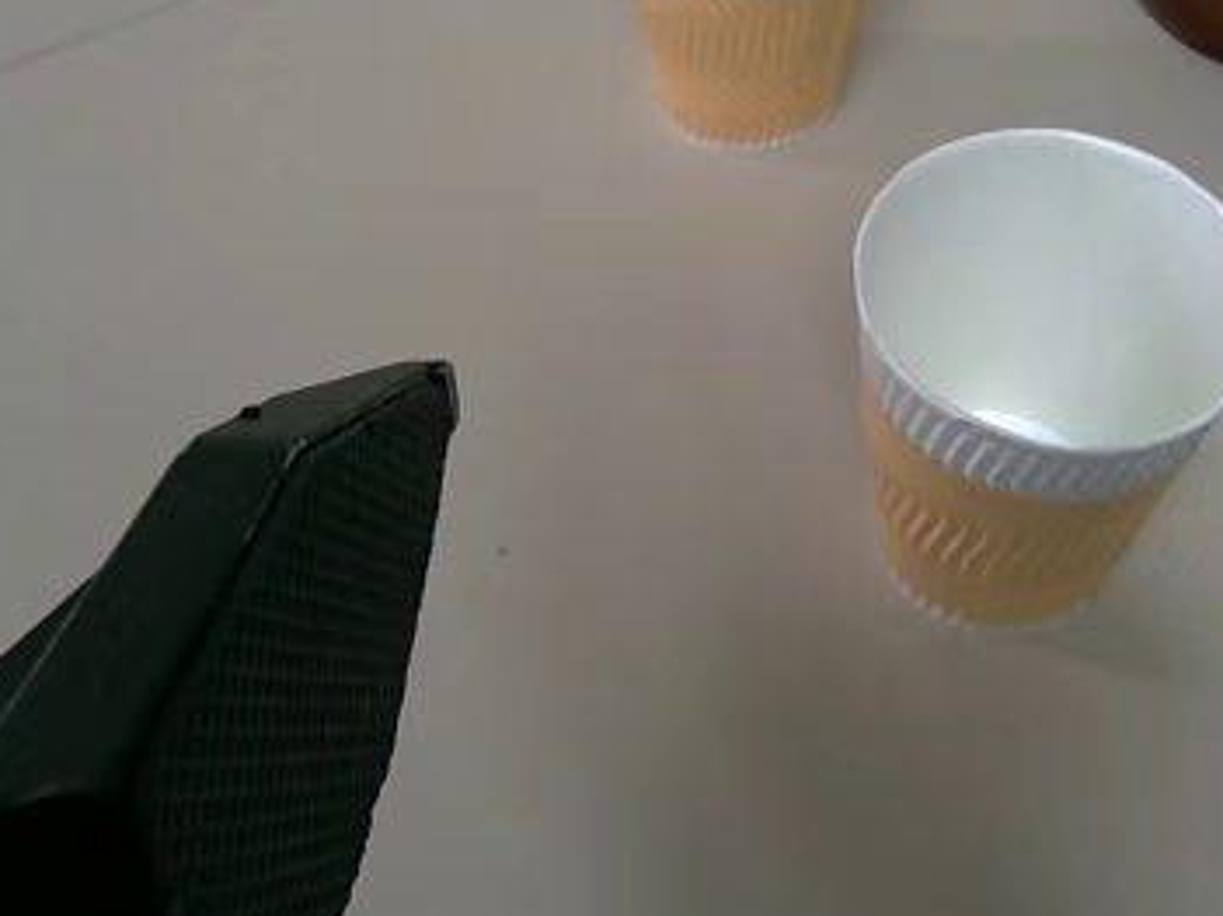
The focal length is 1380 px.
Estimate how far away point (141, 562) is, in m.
0.069
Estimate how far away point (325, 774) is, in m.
0.078
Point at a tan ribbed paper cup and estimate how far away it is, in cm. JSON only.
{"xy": [1060, 297], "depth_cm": 27.5}
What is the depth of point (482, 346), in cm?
33.9
